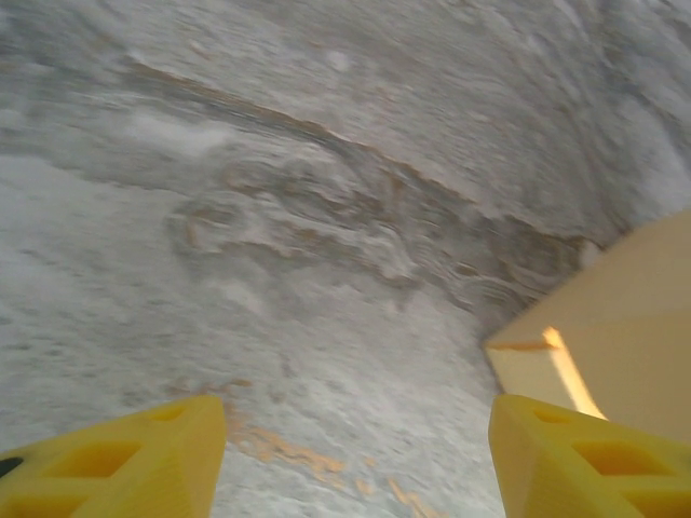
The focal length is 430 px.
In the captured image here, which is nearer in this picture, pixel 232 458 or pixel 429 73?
pixel 232 458

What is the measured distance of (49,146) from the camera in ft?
0.459

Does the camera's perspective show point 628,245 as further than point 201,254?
Yes

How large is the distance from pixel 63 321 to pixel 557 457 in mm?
142

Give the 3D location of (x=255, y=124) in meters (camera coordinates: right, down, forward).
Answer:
(-0.039, -0.055, 0.172)

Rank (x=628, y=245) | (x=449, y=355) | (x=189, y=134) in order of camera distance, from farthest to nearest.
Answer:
(x=628, y=245)
(x=449, y=355)
(x=189, y=134)

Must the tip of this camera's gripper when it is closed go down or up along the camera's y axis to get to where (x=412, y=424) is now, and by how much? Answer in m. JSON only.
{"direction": "down", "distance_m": 0.035}

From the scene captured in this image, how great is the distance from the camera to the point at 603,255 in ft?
0.818

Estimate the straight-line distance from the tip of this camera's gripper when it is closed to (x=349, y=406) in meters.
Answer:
0.079

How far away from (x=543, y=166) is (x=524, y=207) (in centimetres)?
3.2

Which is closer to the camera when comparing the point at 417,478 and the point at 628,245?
the point at 417,478

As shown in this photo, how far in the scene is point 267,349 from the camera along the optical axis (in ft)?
0.522

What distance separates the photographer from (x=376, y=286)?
18.3 centimetres

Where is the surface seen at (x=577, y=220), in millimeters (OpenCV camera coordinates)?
(132, -23, 245)

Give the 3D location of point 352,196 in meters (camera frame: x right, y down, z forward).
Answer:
(0.001, -0.027, 0.185)

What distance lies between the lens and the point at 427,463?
0.587 feet

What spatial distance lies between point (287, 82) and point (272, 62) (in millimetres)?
10

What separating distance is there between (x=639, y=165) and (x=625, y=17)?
116mm

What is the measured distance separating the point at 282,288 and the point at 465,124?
5.18 inches

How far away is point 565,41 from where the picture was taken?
27.0 centimetres

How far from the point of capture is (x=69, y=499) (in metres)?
0.058

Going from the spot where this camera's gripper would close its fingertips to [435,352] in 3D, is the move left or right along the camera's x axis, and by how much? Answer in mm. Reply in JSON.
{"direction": "right", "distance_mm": 37}

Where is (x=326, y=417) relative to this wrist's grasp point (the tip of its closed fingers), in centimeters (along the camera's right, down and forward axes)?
(-1.1, 2.6, 7.1)

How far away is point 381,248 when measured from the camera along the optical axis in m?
0.187

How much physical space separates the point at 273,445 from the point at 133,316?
0.067 meters

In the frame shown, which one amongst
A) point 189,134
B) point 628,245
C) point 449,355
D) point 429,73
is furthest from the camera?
point 628,245

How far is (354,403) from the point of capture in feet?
0.558
